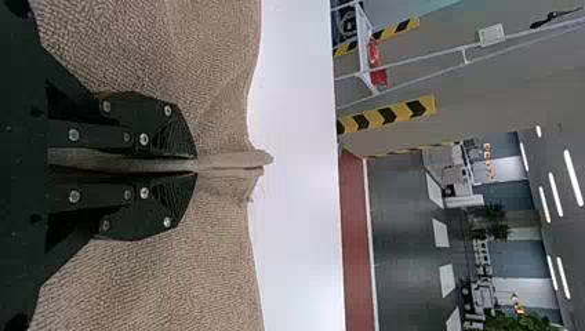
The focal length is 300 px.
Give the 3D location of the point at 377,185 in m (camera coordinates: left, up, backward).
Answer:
(-0.898, -0.238, -3.352)

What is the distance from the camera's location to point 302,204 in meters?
0.341

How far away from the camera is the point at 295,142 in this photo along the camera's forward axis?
34.9 cm

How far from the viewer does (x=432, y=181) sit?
671.3 centimetres

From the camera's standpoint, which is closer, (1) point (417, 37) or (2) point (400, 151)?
(1) point (417, 37)

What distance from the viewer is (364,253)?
2.693m

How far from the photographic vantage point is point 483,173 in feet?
37.927

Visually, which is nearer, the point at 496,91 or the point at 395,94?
the point at 496,91

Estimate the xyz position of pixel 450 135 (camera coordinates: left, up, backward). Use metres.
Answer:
(-1.193, 0.221, -2.318)

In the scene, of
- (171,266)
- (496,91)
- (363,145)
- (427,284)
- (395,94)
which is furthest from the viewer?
(427,284)

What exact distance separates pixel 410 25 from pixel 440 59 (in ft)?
1.206

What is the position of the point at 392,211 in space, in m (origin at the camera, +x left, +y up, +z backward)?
(-1.167, -0.580, -3.657)

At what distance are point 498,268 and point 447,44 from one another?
40.826ft

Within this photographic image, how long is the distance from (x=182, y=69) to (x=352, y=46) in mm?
2304

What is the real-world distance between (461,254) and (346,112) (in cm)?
844.0

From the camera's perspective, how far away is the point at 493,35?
1748 mm

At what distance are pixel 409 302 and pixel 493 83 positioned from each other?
2856 millimetres

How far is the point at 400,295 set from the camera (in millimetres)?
3398

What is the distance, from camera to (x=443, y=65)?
188.0 cm

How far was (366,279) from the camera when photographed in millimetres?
2634

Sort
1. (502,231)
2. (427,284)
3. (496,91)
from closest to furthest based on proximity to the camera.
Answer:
(496,91) → (427,284) → (502,231)

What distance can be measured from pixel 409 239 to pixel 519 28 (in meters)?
3.028

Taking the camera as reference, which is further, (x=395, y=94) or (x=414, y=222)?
(x=414, y=222)
